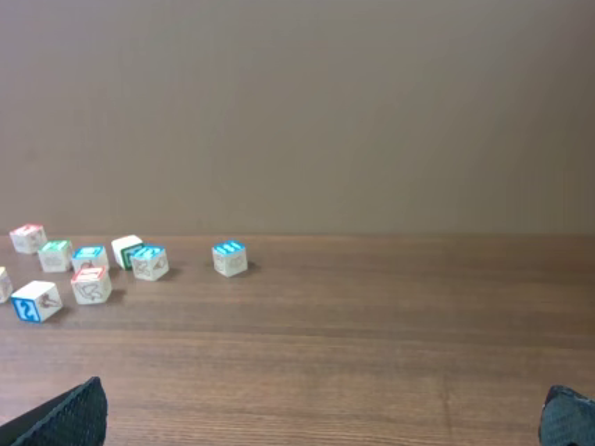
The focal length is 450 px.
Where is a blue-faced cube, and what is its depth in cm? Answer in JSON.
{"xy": [36, 299], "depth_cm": 44.8}
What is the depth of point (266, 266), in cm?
55.2
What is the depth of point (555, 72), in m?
0.531
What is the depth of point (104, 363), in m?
0.396
